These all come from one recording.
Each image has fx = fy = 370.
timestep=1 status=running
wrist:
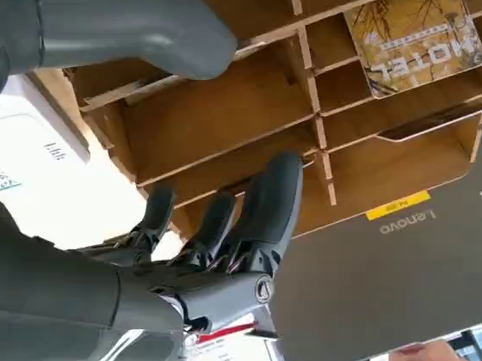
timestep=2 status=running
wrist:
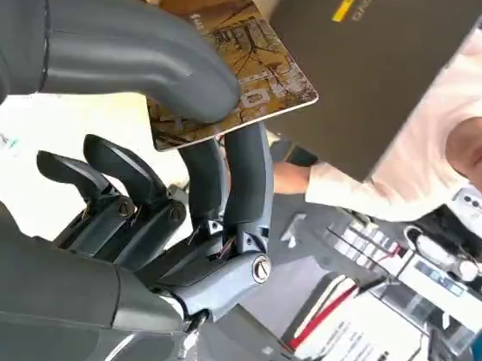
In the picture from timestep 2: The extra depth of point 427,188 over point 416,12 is 50.7 centimetres.
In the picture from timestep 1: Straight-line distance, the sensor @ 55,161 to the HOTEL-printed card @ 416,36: 25.3 centimetres.
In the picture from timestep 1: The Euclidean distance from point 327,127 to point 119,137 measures 11.9 centimetres.
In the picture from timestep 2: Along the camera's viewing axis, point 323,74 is 42.8 centimetres out.
